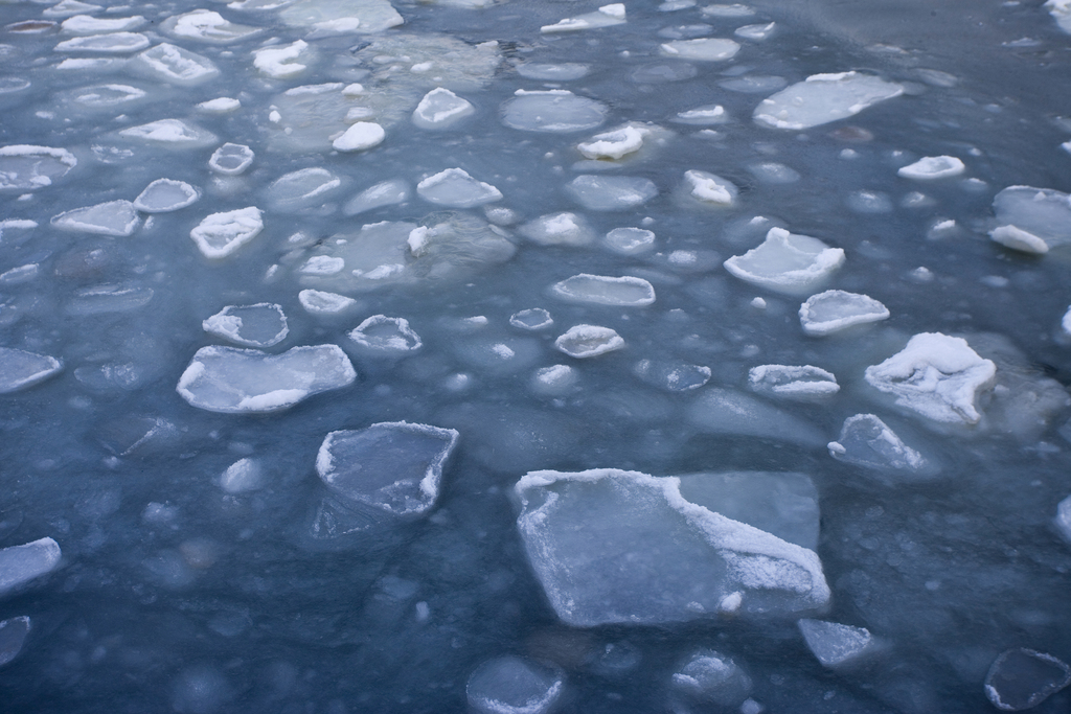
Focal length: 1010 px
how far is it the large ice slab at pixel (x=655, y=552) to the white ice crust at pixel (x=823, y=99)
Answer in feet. 8.0 ft
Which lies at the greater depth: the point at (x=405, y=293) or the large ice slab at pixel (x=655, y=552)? the point at (x=405, y=293)
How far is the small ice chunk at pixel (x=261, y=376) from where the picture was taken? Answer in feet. 8.3 ft
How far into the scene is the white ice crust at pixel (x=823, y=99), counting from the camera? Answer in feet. 12.8 ft
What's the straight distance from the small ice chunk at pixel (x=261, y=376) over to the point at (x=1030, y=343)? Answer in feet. 6.4 ft
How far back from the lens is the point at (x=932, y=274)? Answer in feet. 9.3 ft
